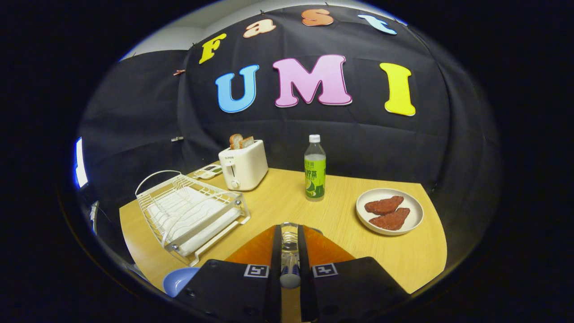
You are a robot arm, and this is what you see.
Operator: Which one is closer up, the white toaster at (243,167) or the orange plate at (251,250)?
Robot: orange plate
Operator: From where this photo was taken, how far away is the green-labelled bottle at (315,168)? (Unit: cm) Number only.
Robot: 37.7
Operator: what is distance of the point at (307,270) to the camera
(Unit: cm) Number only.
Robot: 6.7
